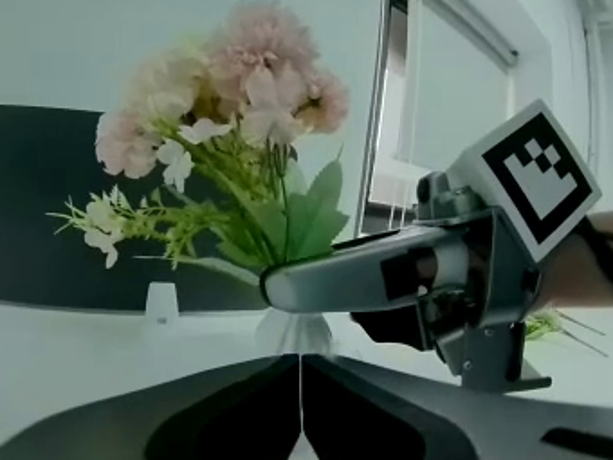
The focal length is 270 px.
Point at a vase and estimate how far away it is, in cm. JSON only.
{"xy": [283, 332], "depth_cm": 16.4}
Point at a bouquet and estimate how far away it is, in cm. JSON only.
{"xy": [219, 109], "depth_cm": 12.6}
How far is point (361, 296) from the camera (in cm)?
13.1
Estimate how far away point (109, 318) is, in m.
0.30
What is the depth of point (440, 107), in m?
0.76
